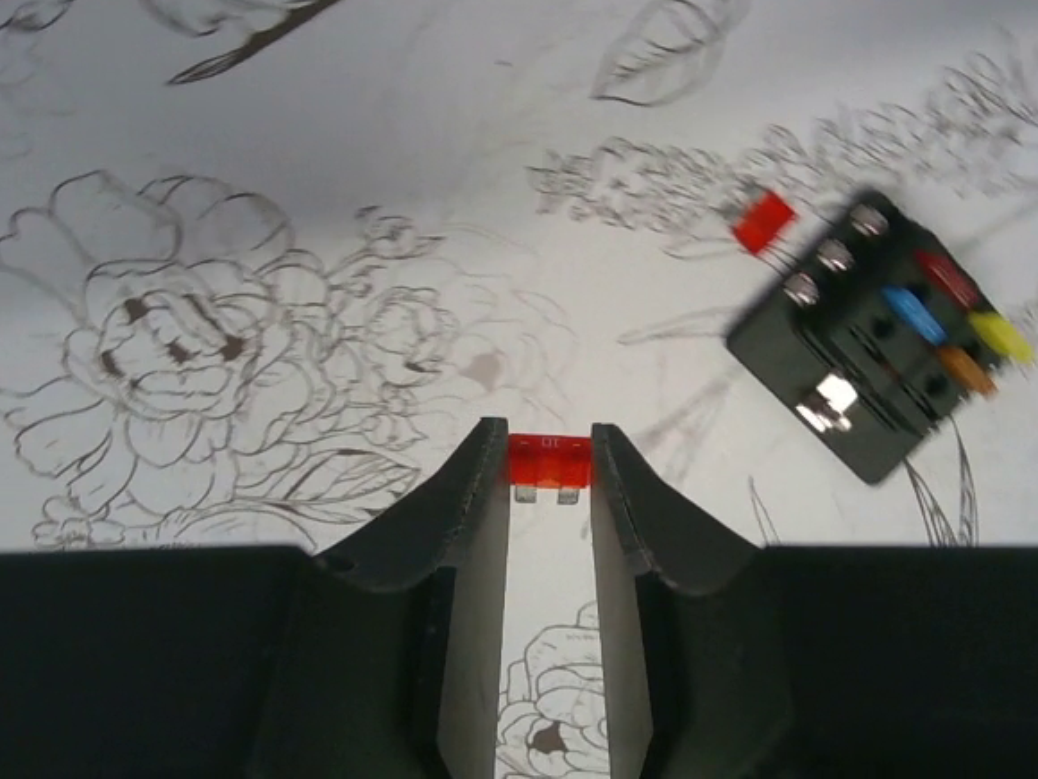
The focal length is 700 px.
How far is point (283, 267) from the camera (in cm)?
20.9
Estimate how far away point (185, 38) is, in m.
0.188
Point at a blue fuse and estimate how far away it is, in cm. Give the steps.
Position in the image: (906, 305)
Endpoints: (888, 286), (942, 341)
Apparent span = √((942 − 888)² + (341 − 286)²) = 77 px
Physical span ≈ 2.3 cm
Distance from the camera = focal length × physical span / apparent span = 700 × 2.3 / 77 = 20.9 cm
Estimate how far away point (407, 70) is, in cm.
19.9
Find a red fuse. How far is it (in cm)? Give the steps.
Position in the image: (766, 215)
Endpoints: (740, 243), (782, 201)
Apparent span = √((782 − 740)² + (243 − 201)²) = 59 px
Physical span ≈ 1.9 cm
Distance from the camera = focal length × physical span / apparent span = 700 × 1.9 / 59 = 22.5 cm
